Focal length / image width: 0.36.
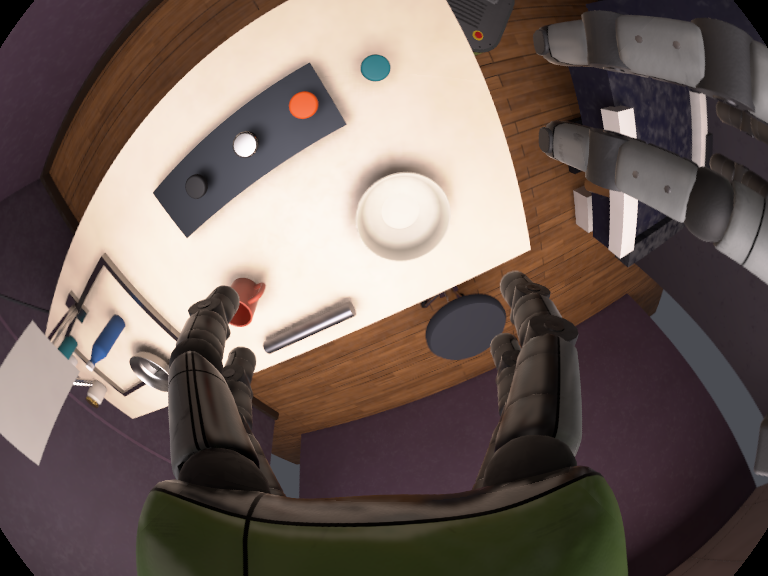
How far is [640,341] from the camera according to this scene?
5.737ft

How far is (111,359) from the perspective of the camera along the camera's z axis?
662 mm

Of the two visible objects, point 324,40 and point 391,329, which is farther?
point 391,329

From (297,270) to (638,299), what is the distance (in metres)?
3.655

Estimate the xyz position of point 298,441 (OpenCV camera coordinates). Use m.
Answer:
(-1.104, 1.982, 3.024)

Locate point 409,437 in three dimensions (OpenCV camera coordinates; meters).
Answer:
(0.244, 1.428, 2.334)

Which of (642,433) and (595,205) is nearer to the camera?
(595,205)

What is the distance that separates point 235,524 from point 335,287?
0.577m

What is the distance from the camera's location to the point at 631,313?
6.489ft

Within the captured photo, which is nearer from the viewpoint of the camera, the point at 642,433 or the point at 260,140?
the point at 260,140

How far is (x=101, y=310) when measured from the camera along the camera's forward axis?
0.532 meters

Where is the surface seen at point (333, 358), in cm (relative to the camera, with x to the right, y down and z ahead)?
(-39.8, 55.6, 208.0)

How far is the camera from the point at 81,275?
17.78 inches

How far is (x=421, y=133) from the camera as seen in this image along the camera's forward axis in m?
0.419

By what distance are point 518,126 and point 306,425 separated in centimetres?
332.2

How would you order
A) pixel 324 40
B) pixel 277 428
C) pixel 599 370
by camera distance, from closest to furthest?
pixel 324 40 < pixel 599 370 < pixel 277 428

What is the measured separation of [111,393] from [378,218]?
153.8cm

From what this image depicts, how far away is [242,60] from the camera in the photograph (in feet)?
0.976

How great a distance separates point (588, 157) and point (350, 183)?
445 mm

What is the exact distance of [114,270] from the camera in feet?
1.502

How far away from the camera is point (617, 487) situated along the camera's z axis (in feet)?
3.597

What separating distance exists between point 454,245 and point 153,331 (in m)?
0.868

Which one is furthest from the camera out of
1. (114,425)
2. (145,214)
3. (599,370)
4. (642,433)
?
(599,370)
